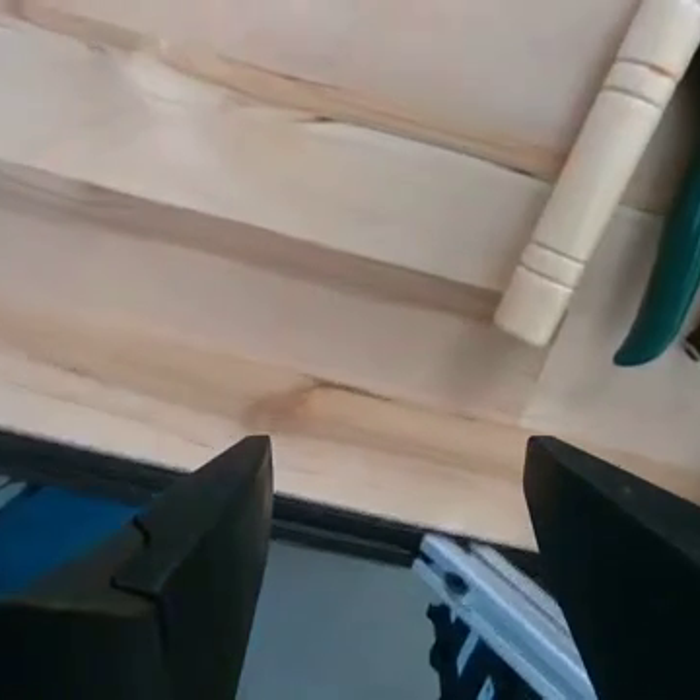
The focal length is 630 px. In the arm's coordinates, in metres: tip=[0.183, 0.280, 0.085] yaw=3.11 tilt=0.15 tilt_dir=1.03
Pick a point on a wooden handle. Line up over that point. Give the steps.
Wooden handle: pixel (660, 76)
Going straight down, the gripper lands at: (408, 264)
Offset right in the picture: about 0.062 m
Offset up in the picture: about 0.055 m
Picture right, in the arm's axes = (cos(yaw), sin(yaw)) = (cos(3.11), sin(3.11)) = (-1.000, 0.032)
Picture up, in the arm's axes = (-sin(yaw), cos(yaw)) = (-0.032, -1.000)
Move = offset right * picture right + offset up * picture up = 0.062 * (-1.000, 0.032) + 0.055 * (-0.032, -1.000) = (-0.064, -0.053) m
New position = tip + move = (0.183, 0.280) + (-0.064, -0.053) = (0.119, 0.227) m
Distance to move = sqrt((-0.064)^2 + (-0.053)^2) = 0.083 m
Lined up to begin with (within 0.02 m)? 0.083 >= 0.02, so no
